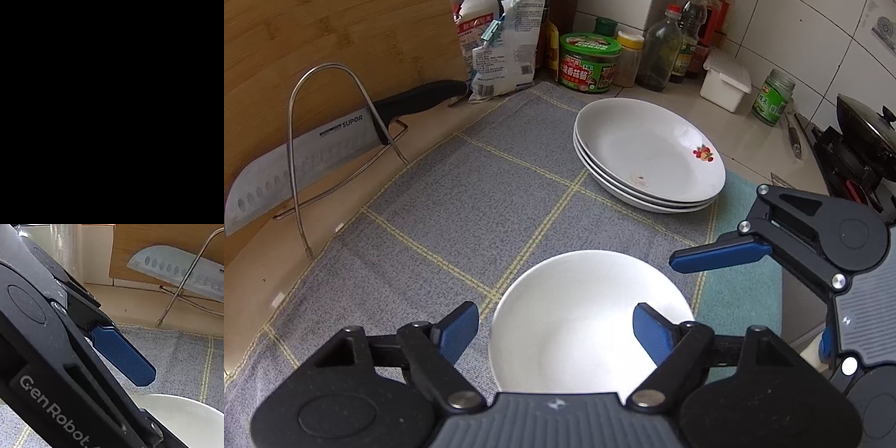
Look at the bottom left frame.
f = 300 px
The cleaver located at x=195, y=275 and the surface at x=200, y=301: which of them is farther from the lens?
The surface at x=200, y=301

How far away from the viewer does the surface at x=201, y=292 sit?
Roughly 38.7 centimeters

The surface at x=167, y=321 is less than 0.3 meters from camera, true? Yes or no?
No

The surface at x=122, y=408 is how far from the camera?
Roughly 10.6 centimeters

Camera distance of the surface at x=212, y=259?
Roughly 36.9 centimeters

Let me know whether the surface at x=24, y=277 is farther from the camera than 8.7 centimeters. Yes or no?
Yes

